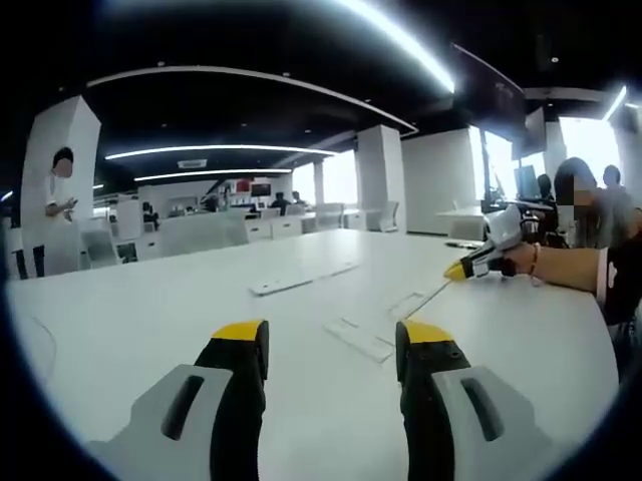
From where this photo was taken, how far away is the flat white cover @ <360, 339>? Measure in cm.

The flat white cover @ <360, 339> sits about 26.1cm away.

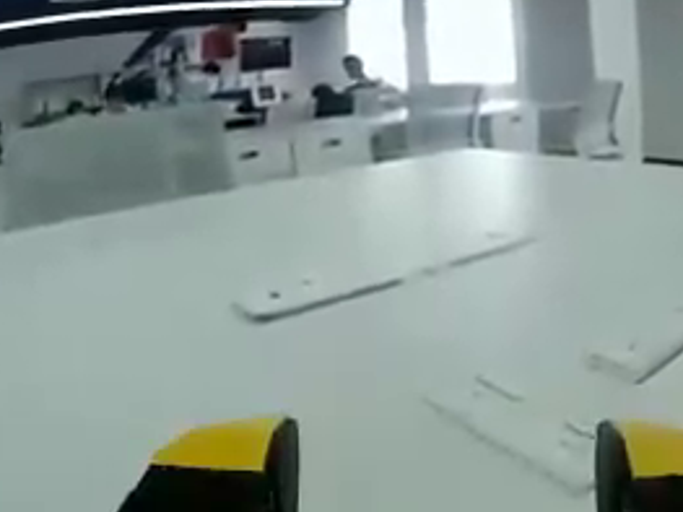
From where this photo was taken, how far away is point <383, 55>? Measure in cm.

Point <383, 55> sits about 605.0cm away.

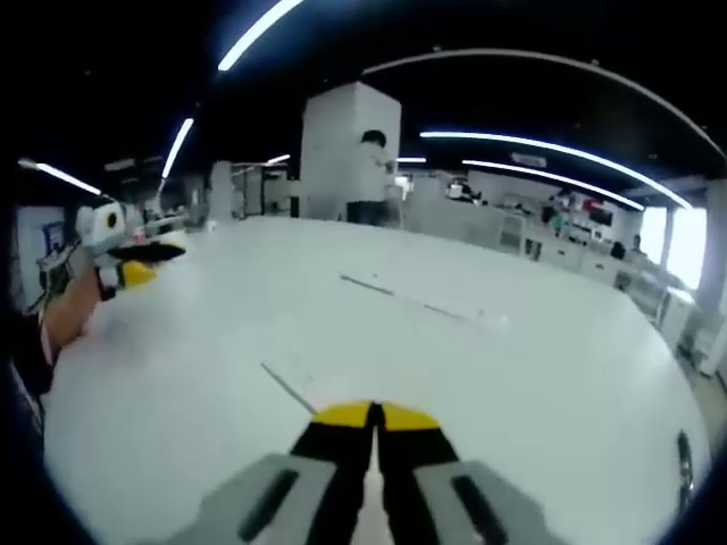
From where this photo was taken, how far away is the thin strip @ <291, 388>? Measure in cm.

The thin strip @ <291, 388> sits about 17.6cm away.

